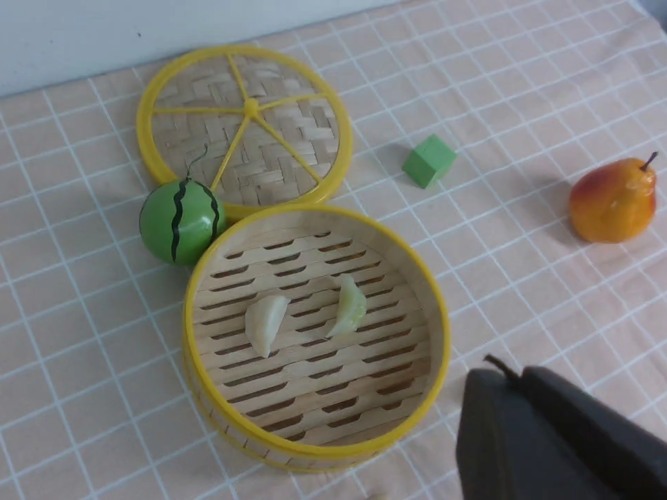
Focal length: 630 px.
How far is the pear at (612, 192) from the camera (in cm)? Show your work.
Actual span ~ 8.0 cm
Opposite edges: (612, 162), (612, 243)
Apparent span = 243 - 162 = 81 px
Depth = focal length * actual span / apparent span = 630 * 8.0 / 81 = 62.2 cm
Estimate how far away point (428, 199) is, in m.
0.68
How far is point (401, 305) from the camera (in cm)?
55.0
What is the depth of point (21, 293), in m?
0.55
